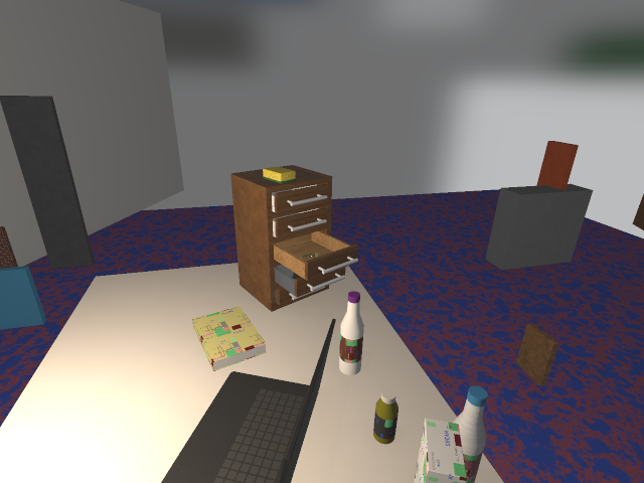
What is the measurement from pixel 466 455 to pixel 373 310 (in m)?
0.632

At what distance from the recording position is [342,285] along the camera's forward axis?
55.41 inches

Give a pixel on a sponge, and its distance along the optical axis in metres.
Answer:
(279, 174), 1.105 metres

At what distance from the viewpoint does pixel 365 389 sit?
36.40 inches

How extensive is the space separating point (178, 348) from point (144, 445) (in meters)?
0.310

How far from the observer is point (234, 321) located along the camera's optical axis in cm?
113.1

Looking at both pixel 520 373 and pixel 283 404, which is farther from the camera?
pixel 520 373

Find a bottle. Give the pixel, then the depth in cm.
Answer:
(385, 417), 75.5 cm

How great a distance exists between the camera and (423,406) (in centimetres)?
88.1

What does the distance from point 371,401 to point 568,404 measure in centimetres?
179.8

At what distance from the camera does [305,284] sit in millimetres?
1136

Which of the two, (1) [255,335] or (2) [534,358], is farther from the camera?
(2) [534,358]

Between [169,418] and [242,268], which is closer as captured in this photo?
[169,418]

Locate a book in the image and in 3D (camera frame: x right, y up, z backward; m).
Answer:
[228,337], at (-0.269, -0.278, -1.058)

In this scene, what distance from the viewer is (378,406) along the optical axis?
2.514ft

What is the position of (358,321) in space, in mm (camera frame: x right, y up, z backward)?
(92, -201, -919)

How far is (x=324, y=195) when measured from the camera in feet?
3.817

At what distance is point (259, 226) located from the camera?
1158 mm

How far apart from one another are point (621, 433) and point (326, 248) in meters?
1.911

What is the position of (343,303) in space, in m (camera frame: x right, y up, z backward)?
(0.076, -0.218, -1.290)
